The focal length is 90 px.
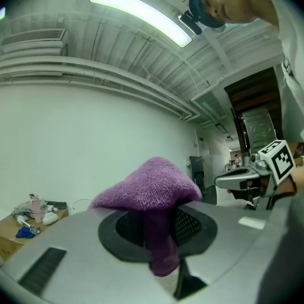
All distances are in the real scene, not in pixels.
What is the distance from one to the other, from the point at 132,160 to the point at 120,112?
88.0cm

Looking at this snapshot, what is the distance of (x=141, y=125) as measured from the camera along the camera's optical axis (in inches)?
66.55

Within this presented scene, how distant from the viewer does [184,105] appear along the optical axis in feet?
6.58

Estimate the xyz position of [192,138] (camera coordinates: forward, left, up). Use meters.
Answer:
(2.669, -1.282, 0.440)

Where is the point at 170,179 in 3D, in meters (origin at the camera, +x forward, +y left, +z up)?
(0.087, -0.018, -0.027)

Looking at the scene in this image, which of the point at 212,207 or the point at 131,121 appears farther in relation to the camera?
the point at 131,121

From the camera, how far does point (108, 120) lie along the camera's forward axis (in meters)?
1.35

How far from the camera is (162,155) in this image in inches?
73.16

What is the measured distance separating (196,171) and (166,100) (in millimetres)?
1834

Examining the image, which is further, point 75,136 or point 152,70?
point 152,70

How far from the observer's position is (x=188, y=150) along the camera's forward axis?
2.40m

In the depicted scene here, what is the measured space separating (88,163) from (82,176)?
0.19 meters

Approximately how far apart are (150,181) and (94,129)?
146.6 centimetres

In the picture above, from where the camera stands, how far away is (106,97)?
1.37 metres

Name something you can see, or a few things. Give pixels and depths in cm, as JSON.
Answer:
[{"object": "cloth", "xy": [150, 189], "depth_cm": 8.0}]

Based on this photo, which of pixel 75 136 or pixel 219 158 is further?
pixel 219 158

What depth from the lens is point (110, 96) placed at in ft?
4.62

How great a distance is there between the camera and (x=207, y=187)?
110.57 inches
